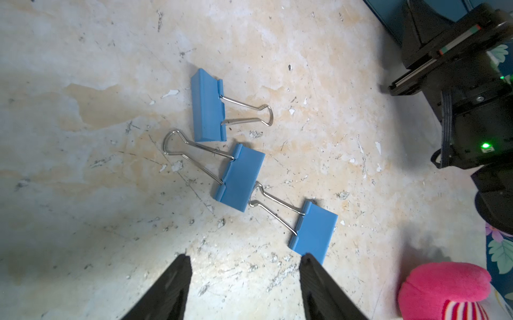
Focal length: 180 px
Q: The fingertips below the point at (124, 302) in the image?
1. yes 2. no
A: 2.
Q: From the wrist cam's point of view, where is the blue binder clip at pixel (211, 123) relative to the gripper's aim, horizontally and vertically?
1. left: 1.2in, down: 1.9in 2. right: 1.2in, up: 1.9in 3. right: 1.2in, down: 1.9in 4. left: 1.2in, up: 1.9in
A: 4.
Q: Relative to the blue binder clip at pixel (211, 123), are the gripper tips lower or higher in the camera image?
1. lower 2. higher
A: 1.
